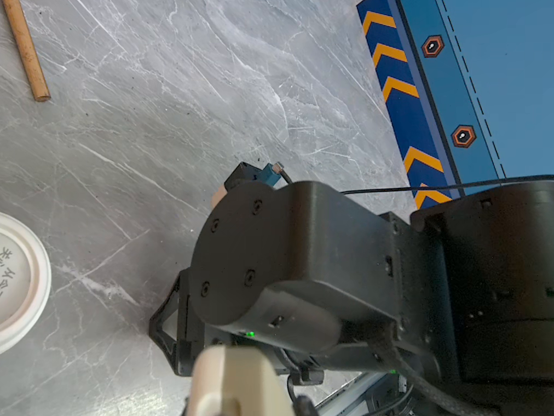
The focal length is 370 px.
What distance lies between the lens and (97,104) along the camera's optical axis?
322mm

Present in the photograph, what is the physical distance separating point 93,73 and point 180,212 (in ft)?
0.473

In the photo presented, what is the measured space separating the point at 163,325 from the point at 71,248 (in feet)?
0.300

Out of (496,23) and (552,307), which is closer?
(552,307)

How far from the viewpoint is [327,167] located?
58.0 centimetres

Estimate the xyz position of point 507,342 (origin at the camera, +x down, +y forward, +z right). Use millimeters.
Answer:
(45, 138, 81)

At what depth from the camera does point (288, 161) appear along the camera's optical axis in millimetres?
510

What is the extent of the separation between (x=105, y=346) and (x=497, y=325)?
0.846 ft

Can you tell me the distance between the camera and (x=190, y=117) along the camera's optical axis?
1.310 feet

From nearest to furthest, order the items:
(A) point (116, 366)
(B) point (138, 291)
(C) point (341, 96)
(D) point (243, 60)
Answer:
1. (A) point (116, 366)
2. (B) point (138, 291)
3. (D) point (243, 60)
4. (C) point (341, 96)

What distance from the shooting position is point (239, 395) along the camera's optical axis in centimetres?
6.6

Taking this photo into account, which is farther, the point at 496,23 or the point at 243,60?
the point at 496,23

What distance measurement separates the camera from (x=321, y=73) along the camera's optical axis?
64.8 centimetres

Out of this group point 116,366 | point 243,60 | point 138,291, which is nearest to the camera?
point 116,366

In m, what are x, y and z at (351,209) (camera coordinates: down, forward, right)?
(0.000, 0.138, 0.027)

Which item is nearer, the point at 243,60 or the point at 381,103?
the point at 243,60

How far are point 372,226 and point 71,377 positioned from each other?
23.8 centimetres

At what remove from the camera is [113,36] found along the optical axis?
1.160ft

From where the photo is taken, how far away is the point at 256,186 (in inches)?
5.99

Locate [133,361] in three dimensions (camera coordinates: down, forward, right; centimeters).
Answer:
(11.5, 28.7, -11.6)

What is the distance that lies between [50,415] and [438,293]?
25.3 centimetres

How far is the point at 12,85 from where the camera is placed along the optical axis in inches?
10.76
